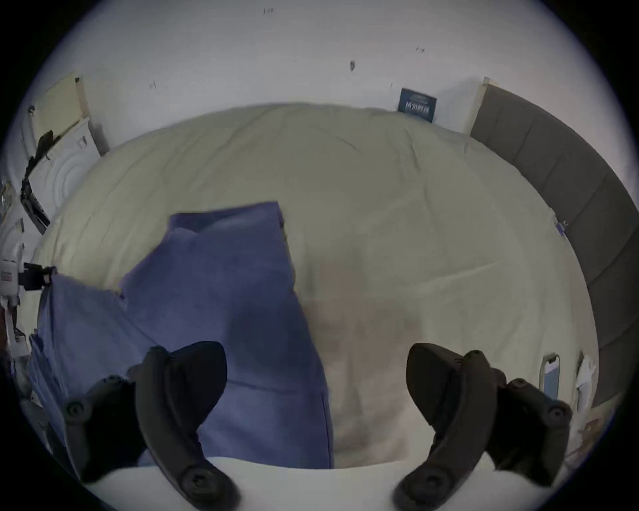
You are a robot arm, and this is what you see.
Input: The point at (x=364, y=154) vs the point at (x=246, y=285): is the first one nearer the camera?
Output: No
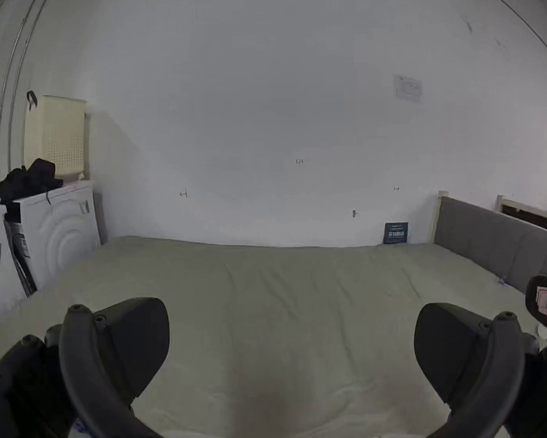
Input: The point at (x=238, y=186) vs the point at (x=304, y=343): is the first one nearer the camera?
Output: No
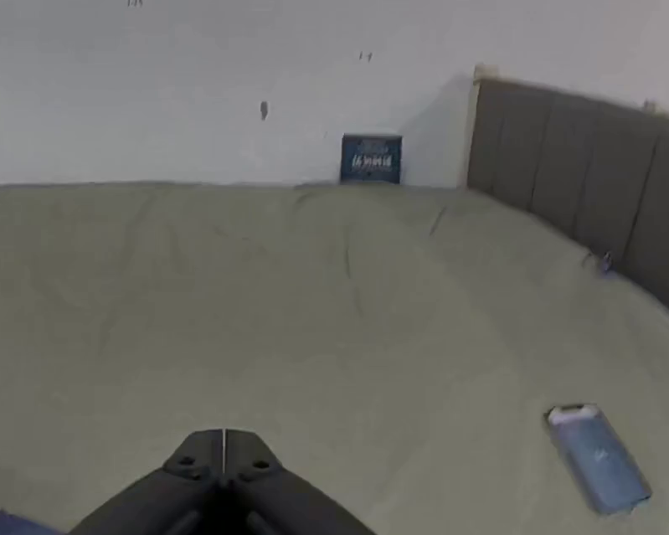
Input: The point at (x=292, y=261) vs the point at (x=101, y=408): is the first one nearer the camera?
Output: No
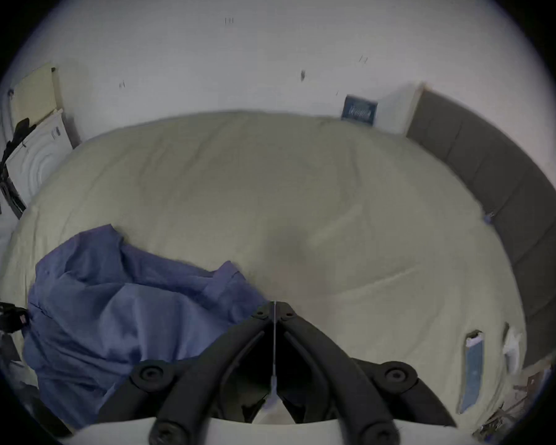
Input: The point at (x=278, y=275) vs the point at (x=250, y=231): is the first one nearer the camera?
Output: Yes
